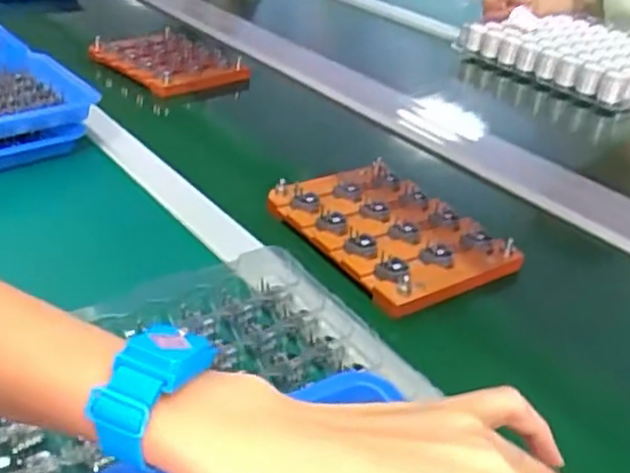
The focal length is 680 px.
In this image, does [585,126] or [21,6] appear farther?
[21,6]

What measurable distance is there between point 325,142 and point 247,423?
68.4 centimetres

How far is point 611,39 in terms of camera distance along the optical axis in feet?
3.517

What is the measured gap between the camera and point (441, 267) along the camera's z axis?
21.71 inches

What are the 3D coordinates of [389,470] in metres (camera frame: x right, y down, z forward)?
(0.026, 0.083, 0.245)

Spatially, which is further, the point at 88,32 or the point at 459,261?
the point at 88,32

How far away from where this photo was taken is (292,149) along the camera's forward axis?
91.9 centimetres

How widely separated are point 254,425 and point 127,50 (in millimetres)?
754

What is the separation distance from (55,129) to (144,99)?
23.4 centimetres

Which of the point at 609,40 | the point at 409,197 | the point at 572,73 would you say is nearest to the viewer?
the point at 409,197

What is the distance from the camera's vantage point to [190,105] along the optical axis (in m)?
0.864

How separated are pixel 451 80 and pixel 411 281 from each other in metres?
0.671

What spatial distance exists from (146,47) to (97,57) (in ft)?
0.225

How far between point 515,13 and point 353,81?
29.2cm

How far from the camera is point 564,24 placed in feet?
3.607

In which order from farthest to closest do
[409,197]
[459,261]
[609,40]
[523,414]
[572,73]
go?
[609,40], [572,73], [409,197], [459,261], [523,414]

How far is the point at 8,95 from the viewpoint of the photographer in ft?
2.165

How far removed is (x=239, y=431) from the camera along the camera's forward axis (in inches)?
10.08

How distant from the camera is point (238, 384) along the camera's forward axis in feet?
0.903

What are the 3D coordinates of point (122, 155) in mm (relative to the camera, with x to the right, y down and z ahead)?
(-196, -83, 681)

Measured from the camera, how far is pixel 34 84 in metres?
0.668

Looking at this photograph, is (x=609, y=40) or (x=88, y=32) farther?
(x=88, y=32)

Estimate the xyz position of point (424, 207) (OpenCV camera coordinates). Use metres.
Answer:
(0.100, -0.026, 0.624)
